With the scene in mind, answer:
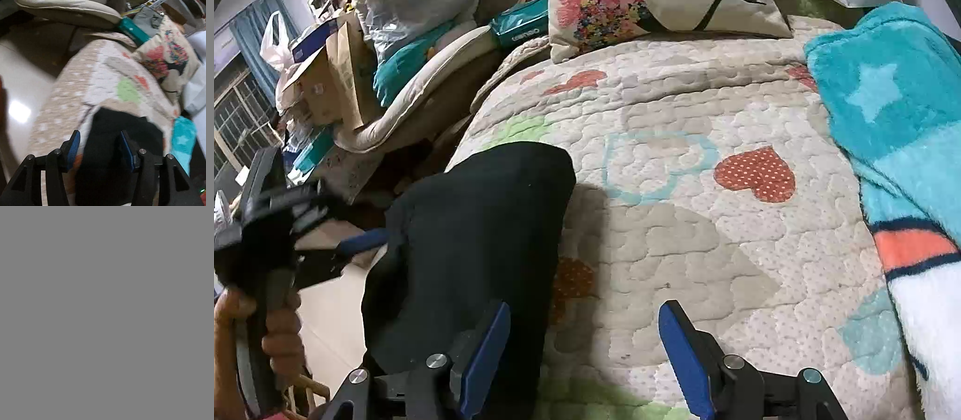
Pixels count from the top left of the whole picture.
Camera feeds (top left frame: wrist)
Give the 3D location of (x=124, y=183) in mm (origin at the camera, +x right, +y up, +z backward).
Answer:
(32, -114, -102)

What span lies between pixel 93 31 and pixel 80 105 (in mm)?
341

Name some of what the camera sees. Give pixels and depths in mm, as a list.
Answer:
- pants (116, 150): 127 mm

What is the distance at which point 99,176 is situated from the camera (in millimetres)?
104

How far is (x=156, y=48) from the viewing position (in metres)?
0.325

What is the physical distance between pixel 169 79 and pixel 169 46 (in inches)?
6.31

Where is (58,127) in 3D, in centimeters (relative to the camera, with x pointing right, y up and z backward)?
(-8.0, -4.5, -15.9)

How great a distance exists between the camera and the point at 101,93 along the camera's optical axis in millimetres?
214

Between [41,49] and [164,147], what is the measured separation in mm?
925

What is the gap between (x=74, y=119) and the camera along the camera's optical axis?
0.561 feet

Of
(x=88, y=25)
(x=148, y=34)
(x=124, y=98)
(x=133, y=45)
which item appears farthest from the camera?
(x=148, y=34)

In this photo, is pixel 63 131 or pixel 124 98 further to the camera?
pixel 124 98

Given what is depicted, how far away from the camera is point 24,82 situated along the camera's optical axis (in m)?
0.401

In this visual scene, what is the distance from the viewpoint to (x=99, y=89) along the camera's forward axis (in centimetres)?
21.7

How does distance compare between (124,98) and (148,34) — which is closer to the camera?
(124,98)

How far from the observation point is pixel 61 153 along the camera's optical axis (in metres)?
0.066

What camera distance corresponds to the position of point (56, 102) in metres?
0.187

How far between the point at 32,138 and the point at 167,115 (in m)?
0.485
